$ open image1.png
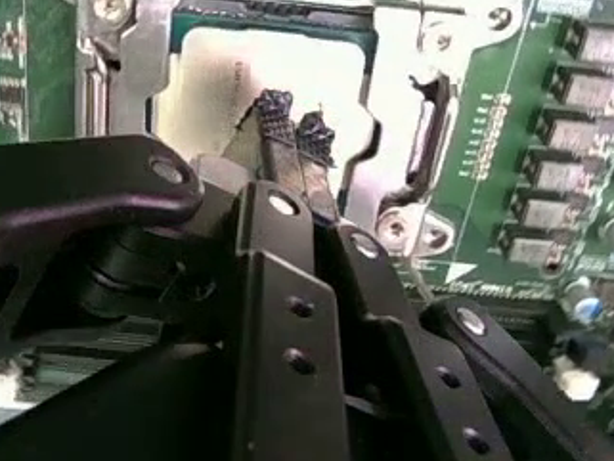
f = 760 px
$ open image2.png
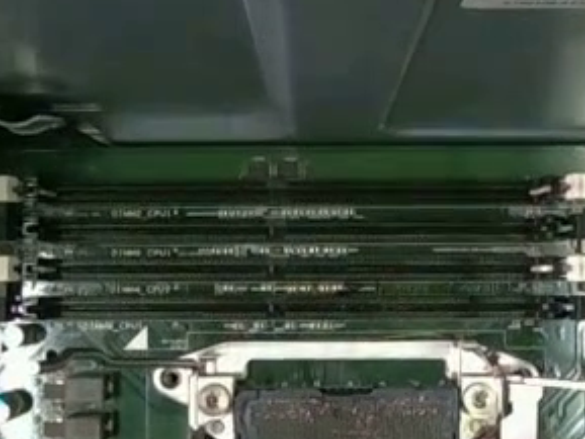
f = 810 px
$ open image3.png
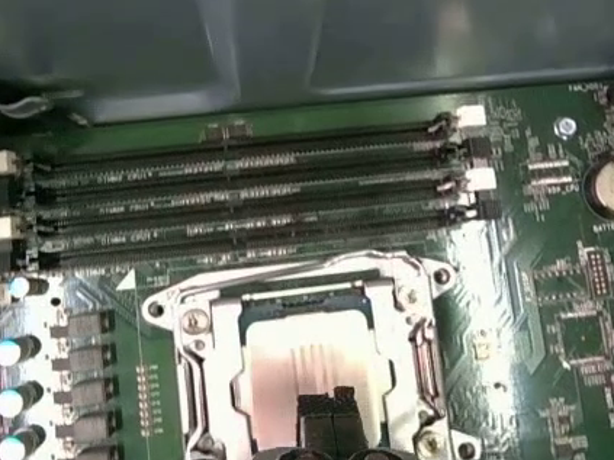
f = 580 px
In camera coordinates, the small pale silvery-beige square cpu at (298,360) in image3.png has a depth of 0.181m.
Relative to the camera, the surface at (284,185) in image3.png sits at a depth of 0.192m.
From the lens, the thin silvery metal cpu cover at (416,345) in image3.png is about 0.186m away.
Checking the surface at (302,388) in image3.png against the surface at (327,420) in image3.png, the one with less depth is the surface at (327,420) in image3.png.
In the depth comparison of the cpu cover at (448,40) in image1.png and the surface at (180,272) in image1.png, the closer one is the surface at (180,272) in image1.png.
